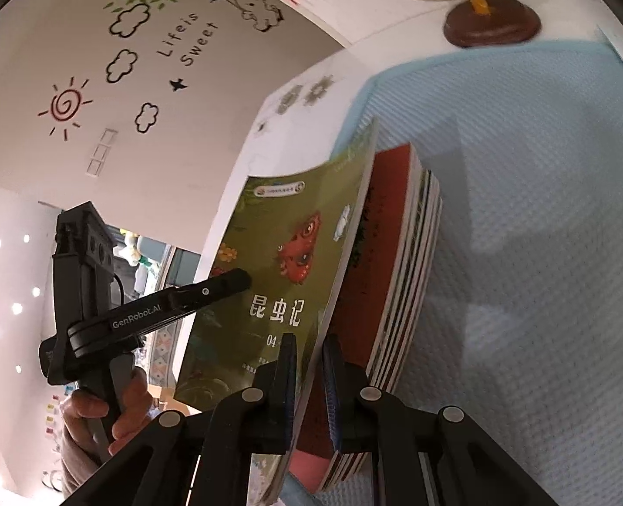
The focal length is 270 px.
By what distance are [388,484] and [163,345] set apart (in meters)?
1.735

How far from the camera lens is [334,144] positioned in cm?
32.0

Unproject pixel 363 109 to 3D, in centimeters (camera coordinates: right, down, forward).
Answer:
(6.3, -17.2, 28.2)

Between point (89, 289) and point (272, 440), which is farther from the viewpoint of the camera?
point (89, 289)

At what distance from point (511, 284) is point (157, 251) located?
73.08 inches

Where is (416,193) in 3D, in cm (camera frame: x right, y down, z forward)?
(6.2, -3.6, 14.8)

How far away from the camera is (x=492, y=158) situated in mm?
150

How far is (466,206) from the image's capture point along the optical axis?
0.158 m

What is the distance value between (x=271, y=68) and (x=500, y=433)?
77.91 inches

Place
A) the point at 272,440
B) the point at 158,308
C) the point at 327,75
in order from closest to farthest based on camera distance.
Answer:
the point at 272,440
the point at 158,308
the point at 327,75

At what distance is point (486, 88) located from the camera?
6.36 inches

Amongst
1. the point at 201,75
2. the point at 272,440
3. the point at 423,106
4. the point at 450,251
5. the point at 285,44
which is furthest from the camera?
the point at 285,44

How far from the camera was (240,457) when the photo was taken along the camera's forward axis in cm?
5.3

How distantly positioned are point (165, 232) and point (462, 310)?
146.0cm

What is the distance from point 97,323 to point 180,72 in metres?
1.643

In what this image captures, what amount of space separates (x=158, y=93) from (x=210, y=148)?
0.474 meters

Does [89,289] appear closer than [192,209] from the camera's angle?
Yes

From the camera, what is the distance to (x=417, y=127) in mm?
212

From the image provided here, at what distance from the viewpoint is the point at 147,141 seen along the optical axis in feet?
3.723

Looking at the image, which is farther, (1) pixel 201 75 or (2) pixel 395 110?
(1) pixel 201 75

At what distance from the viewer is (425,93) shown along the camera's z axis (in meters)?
0.214

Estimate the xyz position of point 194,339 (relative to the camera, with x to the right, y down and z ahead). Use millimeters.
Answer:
(-98, 71, 200)

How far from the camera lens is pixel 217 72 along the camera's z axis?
4.208 feet
